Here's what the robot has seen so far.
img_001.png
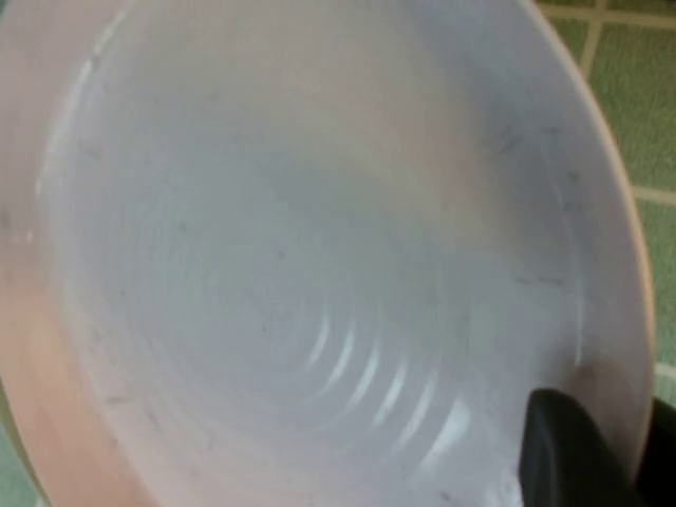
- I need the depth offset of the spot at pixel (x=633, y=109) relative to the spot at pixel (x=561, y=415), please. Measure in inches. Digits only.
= 3
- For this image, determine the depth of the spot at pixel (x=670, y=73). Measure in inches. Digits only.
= 7
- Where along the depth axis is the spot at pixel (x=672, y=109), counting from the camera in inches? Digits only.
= 7
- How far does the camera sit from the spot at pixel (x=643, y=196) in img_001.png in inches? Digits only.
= 7
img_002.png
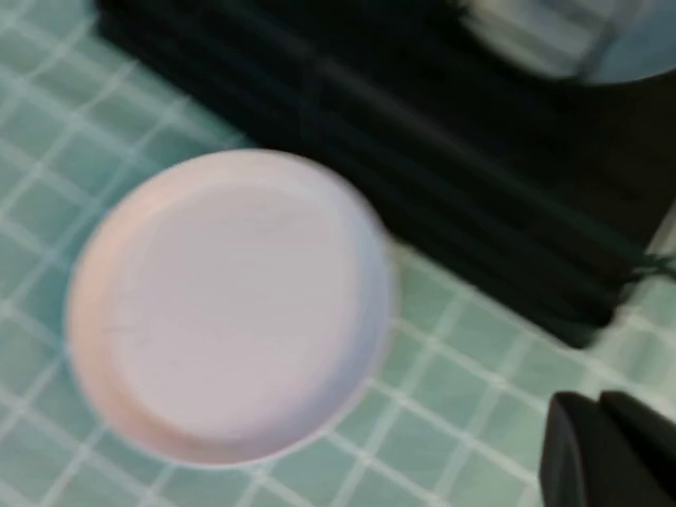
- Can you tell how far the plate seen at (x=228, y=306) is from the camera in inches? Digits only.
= 16
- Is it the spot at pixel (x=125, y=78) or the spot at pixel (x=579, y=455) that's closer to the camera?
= spot at pixel (x=579, y=455)
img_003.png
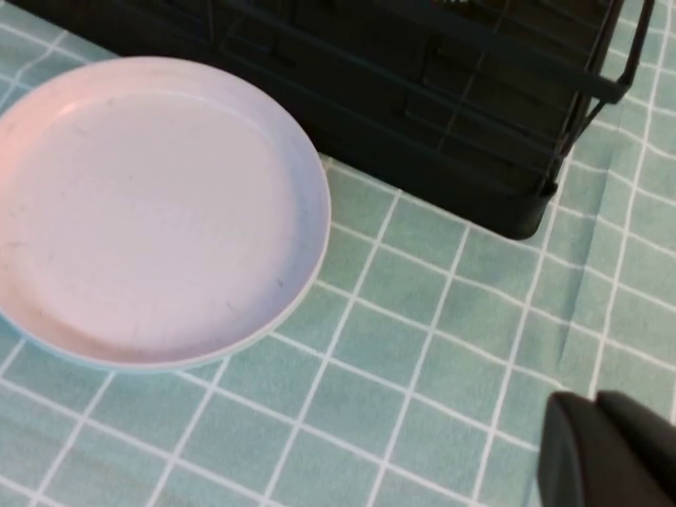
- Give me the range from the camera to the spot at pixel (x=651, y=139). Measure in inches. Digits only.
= 19
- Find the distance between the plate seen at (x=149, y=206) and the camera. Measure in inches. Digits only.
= 15
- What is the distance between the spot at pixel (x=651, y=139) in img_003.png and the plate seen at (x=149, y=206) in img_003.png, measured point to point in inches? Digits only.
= 14
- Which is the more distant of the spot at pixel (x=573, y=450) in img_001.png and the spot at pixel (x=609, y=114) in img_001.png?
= spot at pixel (x=609, y=114) in img_001.png
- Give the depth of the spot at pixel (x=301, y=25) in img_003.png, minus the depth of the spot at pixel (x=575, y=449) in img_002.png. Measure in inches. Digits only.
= 14
